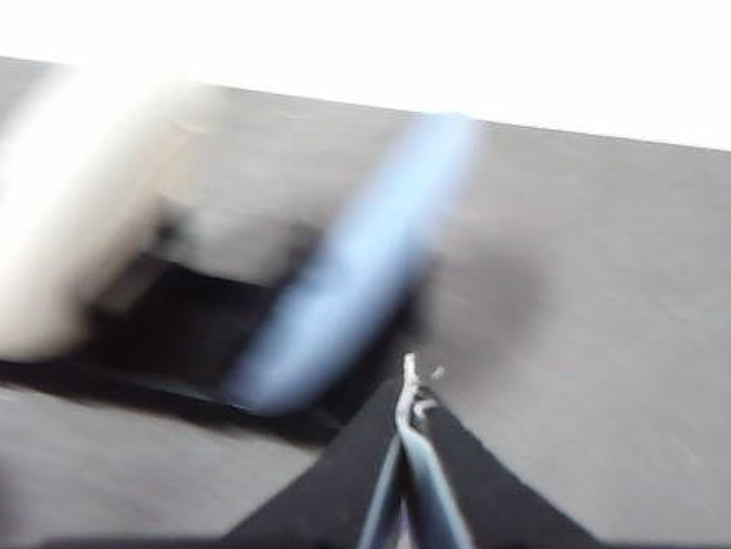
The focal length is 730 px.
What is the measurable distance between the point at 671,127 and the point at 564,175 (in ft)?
0.452

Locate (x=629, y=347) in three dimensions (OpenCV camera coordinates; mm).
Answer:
(170, 47, 463)

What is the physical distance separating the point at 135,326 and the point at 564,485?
27.3 cm

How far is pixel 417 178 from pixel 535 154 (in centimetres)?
42.2

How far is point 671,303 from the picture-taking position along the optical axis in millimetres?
499

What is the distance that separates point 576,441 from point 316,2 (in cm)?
52.6

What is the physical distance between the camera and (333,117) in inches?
29.82

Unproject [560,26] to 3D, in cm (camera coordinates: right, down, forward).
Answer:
(18.3, -23.4, 67.6)

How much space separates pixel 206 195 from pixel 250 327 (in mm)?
196

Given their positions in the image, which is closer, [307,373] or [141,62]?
[307,373]

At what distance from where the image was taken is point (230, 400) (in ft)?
1.311

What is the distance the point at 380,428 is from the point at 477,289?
416 millimetres

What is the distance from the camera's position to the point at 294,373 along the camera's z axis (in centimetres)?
31.9

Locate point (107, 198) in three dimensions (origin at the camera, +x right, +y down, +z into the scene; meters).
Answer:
(-0.123, -0.037, 0.359)

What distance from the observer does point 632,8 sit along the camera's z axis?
64.5 centimetres

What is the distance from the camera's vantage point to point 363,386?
1.239ft

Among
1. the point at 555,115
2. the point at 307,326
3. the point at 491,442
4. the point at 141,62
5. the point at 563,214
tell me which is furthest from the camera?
the point at 555,115

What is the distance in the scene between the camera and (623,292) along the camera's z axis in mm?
510

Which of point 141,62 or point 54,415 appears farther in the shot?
point 54,415

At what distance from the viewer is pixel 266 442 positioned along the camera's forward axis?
40.4cm

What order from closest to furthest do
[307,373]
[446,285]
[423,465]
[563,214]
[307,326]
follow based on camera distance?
[423,465]
[307,326]
[307,373]
[446,285]
[563,214]

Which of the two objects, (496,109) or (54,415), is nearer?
(54,415)

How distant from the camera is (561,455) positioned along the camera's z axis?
0.393 metres
